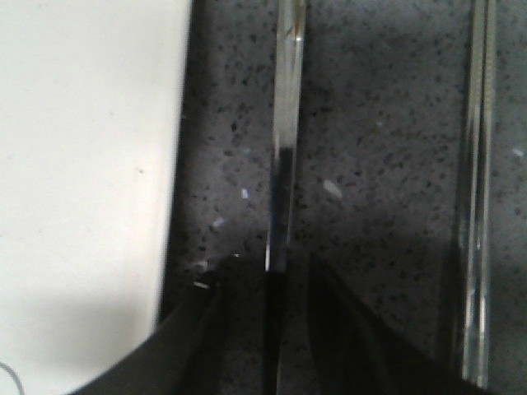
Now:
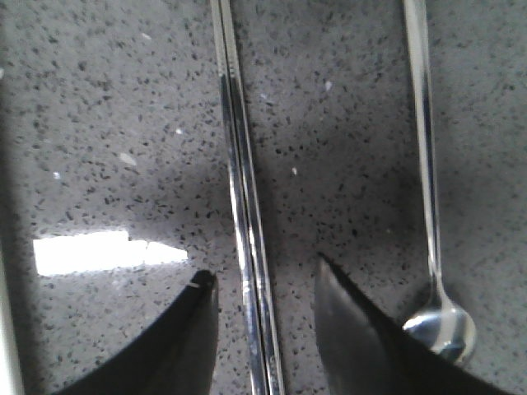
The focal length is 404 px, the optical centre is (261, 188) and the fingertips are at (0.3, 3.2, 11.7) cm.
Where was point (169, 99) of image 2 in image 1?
[398, 125]
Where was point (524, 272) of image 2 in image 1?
out of view
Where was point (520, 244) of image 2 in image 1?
out of view
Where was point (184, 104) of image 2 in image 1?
[414, 133]
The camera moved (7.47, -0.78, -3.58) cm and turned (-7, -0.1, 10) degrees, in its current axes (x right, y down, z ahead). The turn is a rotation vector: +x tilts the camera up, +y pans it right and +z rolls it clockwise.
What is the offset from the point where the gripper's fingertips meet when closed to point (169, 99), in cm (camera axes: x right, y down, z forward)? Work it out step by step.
In image 1: (398, 125)
Lens distortion: small
Corrected for the turn = (398, 125) rotated by (7, 0.1, -10) degrees = (385, 49)
Parallax in x = 385 - 169 = 216 px
Pixels from centre = 385 - 261 = 124 px
Depth = (focal length * move right - pixels from centre * move ahead) / parallax = (404 * 7.47 - 124 * (-3.58)) / 216 = (3017.88 - (-443.92)) / 216 = 3461.8 / 216 = 16.0 cm
Right of the camera = (x - centre x) * depth / focal length = (169 - 261) * 16.0 / 404 = -3.6 cm
Down from the camera = (y - centre y) * depth / focal length = (99 - 188) * 16.0 / 404 = -3.5 cm
From the fingertips = (right, down, depth) - fingertips = (-3.6, -3.5, 16.0) - (0.3, 3.2, 11.7) = (-3.9, -6.7, 4.3) cm
Would the fingertips close on that exact spot? no
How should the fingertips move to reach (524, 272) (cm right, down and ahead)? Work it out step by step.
In image 1: out of view, so can't triangulate
Depth by eye ≈ 18.2 cm
Right of the camera = (x - centre x) * depth / focal length = (524 - 261) * 18.2 / 404 = 11.8 cm
Down from the camera = (y - centre y) * depth / focal length = (272 - 188) * 18.2 / 404 = 3.8 cm
From the fingertips = (right, down, depth) - fingertips = (11.8, 3.8, 18.2) - (0.3, 3.2, 11.7) = (11.5, 0.6, 6.5) cm
Would the fingertips close on that exact spot? no
